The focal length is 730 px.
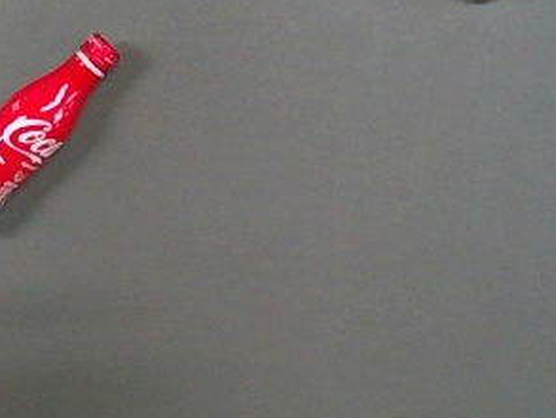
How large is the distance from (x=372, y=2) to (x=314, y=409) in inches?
13.45

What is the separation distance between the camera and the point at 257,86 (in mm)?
587

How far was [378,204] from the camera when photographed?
0.609 metres

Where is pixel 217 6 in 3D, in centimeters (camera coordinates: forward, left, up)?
(57.5, 4.9, 16.0)

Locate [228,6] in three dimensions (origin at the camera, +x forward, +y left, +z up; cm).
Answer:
(57.6, 4.0, 16.0)

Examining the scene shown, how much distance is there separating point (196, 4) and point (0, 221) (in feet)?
0.785

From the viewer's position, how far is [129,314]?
61.3cm

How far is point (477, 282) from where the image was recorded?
624mm

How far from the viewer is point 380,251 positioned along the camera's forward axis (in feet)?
2.019

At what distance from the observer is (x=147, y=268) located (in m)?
0.608

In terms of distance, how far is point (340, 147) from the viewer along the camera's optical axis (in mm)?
599

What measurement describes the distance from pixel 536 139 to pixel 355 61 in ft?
0.523

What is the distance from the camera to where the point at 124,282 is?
1.997 ft

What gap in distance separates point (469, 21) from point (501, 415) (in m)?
0.332

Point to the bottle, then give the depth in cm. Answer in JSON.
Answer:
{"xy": [19, 135], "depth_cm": 52.2}
